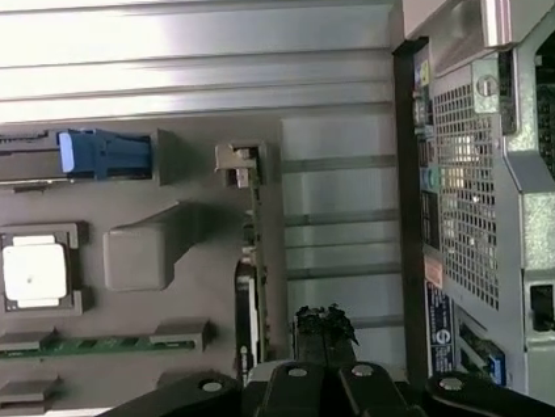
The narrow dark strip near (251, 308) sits 30 centimeters from the camera.
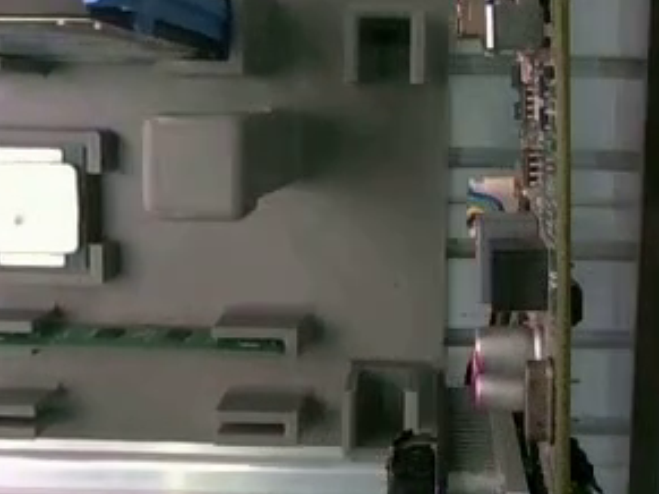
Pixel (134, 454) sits 42 centimeters from the camera.
